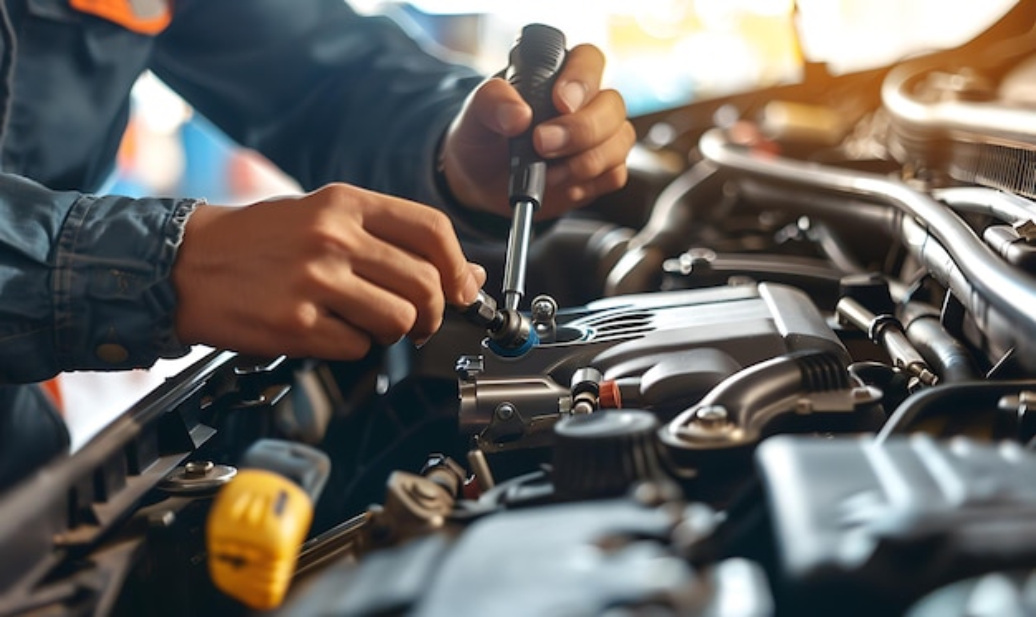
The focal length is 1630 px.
- the black rubber grip real-world length: 11.1 cm
- far object the black rubber grip vs the jacket cuff: the black rubber grip
- width of the black rubber grip: 3.2 cm
